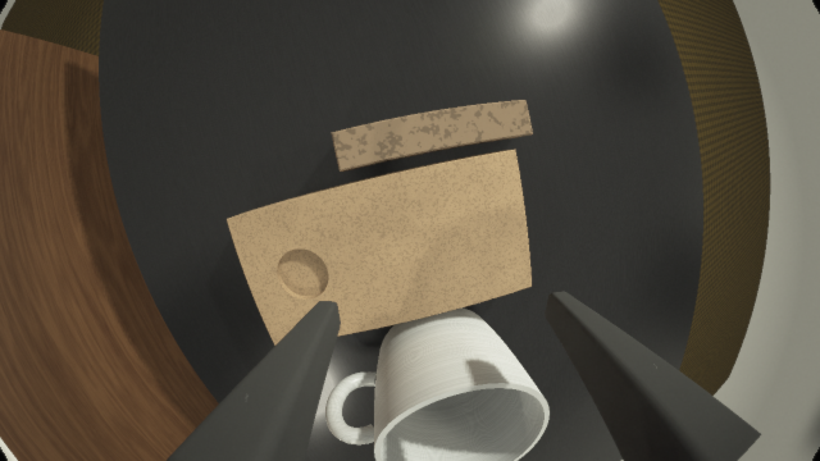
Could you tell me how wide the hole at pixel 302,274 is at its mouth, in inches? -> 1.2in
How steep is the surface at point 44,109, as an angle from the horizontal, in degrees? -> 90°
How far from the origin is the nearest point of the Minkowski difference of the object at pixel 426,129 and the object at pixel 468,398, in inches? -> 3.7in
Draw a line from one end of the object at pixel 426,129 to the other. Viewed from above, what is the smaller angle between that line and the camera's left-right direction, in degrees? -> 12°
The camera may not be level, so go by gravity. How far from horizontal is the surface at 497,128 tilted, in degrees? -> 0°
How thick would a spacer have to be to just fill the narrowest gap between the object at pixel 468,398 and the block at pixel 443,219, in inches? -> 0.2in
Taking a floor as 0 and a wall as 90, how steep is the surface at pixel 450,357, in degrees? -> 89°
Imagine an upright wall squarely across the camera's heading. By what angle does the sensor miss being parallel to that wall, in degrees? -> 77°
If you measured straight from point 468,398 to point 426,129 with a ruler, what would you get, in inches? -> 7.5in
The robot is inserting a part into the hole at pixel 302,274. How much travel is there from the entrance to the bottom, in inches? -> 0.2in
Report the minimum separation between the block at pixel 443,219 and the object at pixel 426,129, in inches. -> 0.3in
